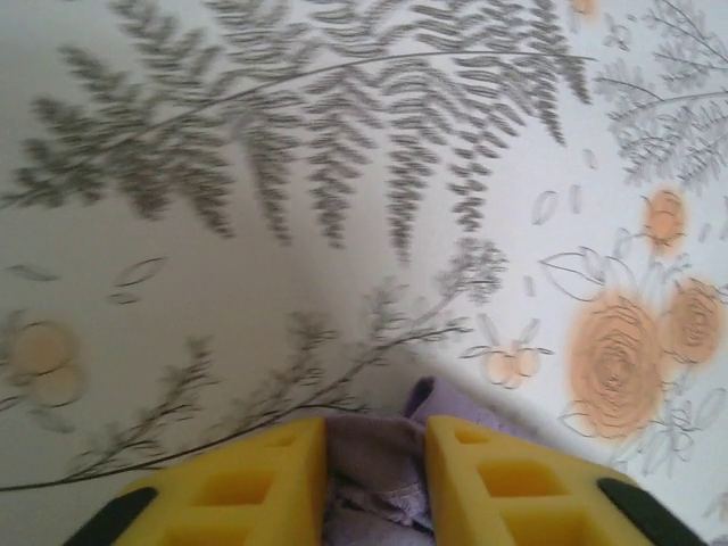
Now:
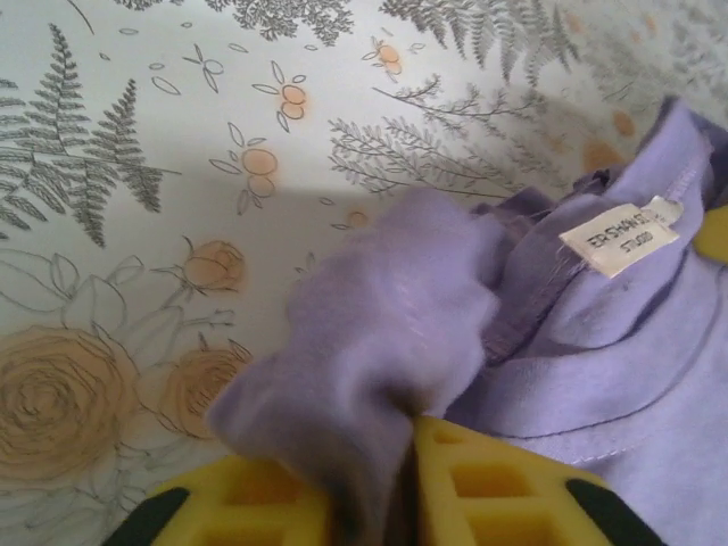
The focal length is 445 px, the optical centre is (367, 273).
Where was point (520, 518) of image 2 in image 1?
on the gripper
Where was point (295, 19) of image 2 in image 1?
out of view
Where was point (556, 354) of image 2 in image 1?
out of view
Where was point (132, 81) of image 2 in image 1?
out of view
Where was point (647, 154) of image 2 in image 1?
out of view
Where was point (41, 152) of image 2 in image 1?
out of view
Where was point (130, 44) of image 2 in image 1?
out of view
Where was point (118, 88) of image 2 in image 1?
out of view
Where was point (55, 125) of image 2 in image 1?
out of view
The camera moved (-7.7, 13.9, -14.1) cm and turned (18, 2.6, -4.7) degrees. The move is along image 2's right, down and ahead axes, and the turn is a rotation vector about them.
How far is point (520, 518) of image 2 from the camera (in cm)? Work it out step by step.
Same point in image 1: it moves with the camera, so can't triangulate
Depth ≈ 5.8 cm
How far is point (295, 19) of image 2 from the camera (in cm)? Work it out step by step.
Same point in image 1: out of view, so can't triangulate
Depth ≈ 19.3 cm
